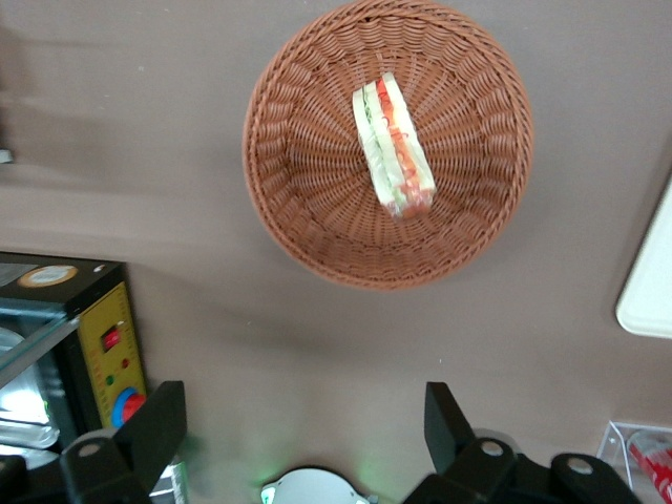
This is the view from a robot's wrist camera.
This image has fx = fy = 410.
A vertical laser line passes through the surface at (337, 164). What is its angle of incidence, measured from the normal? 6 degrees
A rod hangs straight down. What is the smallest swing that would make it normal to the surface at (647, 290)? 2 degrees
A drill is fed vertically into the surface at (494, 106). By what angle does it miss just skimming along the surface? 29 degrees
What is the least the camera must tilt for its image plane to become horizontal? 24 degrees
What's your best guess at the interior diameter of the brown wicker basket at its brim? 27.4 centimeters
